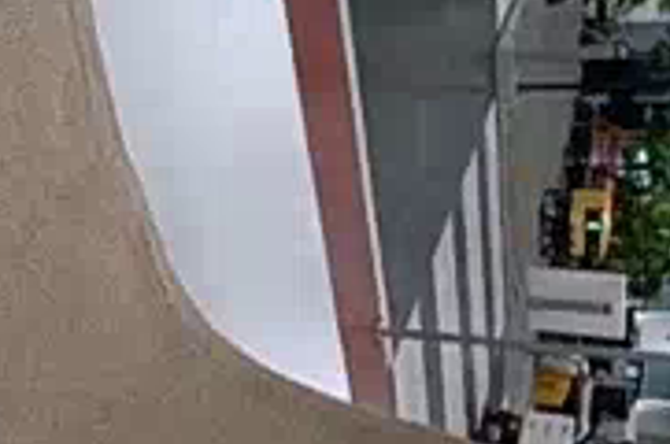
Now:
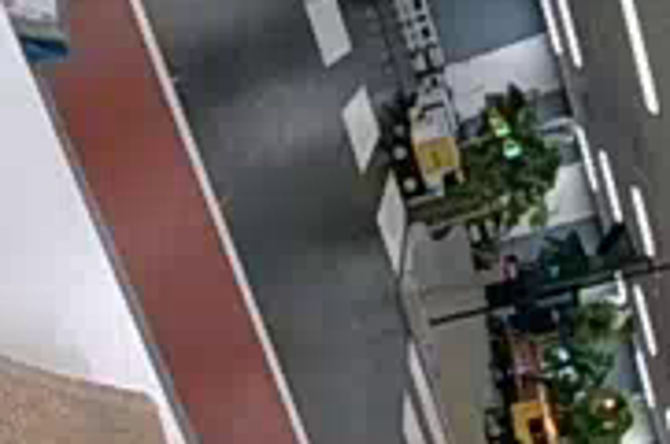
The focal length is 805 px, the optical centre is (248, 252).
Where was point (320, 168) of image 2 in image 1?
out of view
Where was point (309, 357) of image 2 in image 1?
[389, 86]
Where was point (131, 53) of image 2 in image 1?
out of view
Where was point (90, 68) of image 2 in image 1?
out of view
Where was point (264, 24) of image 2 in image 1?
out of view
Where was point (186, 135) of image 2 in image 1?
out of view
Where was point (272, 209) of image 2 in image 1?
out of view
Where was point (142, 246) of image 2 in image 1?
out of view
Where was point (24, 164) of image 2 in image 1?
out of view
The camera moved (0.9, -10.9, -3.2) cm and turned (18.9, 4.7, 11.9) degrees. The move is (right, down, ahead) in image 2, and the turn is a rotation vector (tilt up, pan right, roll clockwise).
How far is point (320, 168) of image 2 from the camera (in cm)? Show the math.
Match in image 1: out of view, so can't triangulate
Depth ≈ 533.4 cm
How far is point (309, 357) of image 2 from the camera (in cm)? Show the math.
Match in image 1: (389, 86)
Lens distortion: small
Without the rotation = (389, 86) rotated by (-18.9, -4.7, -11.9) degrees = (311, 335)
Shift in y = 335 − 357 = -22 px
Pixels from centre = 335 − 252 = 83 px
Depth = (focal length × move down − pixels from centre × move ahead) ÷ shift = (805 × (-10.9) − 83 × (-3.2)) ÷ (-22) = (-8774.5 − (-265.6)) ÷ (-22) = -8508.9 ÷ (-22) = 386.8 cm
